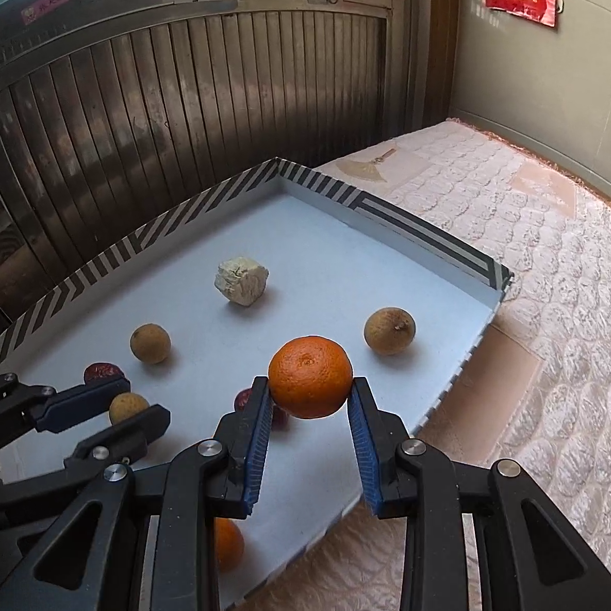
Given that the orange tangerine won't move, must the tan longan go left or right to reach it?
right
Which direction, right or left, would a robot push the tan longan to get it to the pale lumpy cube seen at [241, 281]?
right
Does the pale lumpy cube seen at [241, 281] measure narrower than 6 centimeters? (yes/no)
Yes.
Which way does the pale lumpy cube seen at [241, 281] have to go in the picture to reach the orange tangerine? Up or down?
down
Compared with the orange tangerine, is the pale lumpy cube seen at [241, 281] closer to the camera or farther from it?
farther
